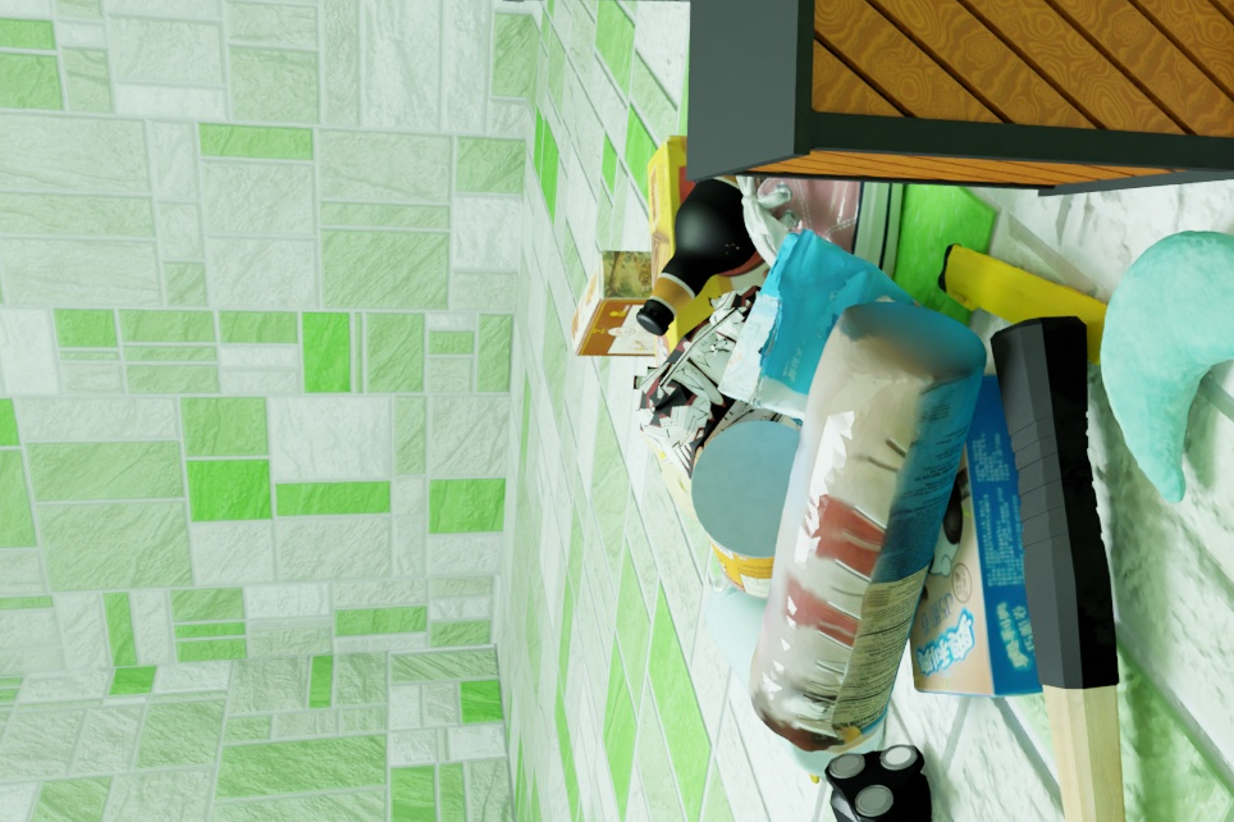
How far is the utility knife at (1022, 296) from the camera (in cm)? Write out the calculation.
Edge pixels: (943, 264), (1101, 334)
Actual span parallel to the image plane ≈ 7.9 cm
Apparent span = √((1101 - 943)² + (334 - 264)²) = 173 px
Focal length ≈ 1170 px
Depth = focal length × actual span / apparent span = 1170 × 7.9 / 173 = 53.4 cm
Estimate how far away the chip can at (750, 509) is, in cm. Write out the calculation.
Edge pixels: (778, 422), (745, 593)
Actual span parallel to the image plane ≈ 10.8 cm
Apparent span = √((778 - 745)² + (593 - 422)²) = 174 px
Depth = focal length × actual span / apparent span = 1170 × 10.8 / 174 = 72.6 cm
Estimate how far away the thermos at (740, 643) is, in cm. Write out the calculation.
Edge pixels: (710, 582), (881, 747)
Actual span parallel to the image plane ≈ 16.4 cm
Apparent span = √((881 - 710)² + (747 - 582)²) = 238 px
Depth = focal length × actual span / apparent span = 1170 × 16.4 / 238 = 80.6 cm
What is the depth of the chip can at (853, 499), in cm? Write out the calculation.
Edge pixels: (921, 306), (801, 750)
Actual span parallel to the image plane ≈ 22.5 cm
Apparent span = √((921 - 801)² + (750 - 306)²) = 460 px
Depth = focal length × actual span / apparent span = 1170 × 22.5 / 460 = 57.2 cm
